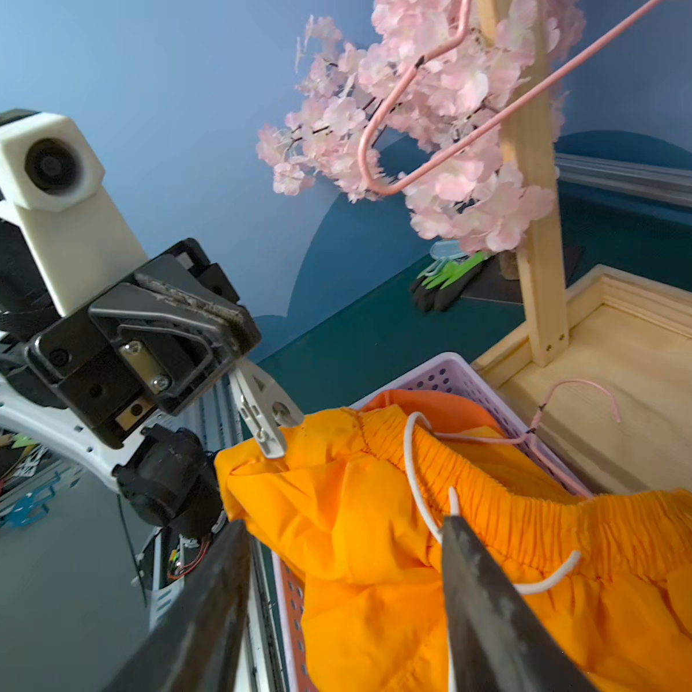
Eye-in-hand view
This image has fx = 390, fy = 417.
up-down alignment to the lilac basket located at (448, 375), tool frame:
down 16.9 centimetres
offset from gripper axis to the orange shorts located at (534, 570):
right 11.7 centimetres / down 14.1 centimetres
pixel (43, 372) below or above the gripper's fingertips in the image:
above
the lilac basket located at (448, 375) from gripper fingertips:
39.1 centimetres
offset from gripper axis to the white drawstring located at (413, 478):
right 5.1 centimetres / down 12.5 centimetres
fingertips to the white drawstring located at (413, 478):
19.2 centimetres
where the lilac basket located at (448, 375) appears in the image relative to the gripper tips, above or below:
above
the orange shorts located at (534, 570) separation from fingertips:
20.2 centimetres
